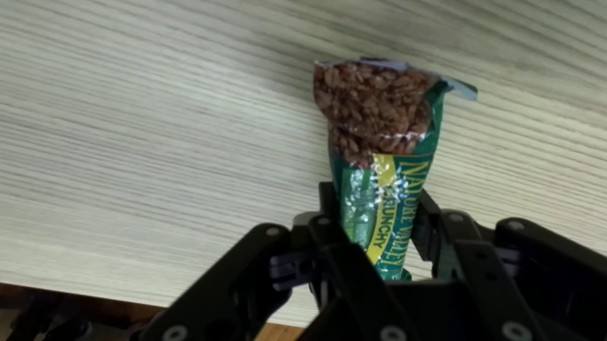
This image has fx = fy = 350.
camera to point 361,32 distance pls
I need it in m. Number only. 0.164
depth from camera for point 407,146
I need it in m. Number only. 0.125
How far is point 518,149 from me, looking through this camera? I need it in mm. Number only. 205
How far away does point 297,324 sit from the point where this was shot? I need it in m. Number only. 0.303
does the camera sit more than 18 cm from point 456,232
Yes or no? no
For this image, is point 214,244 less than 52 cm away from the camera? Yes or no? yes
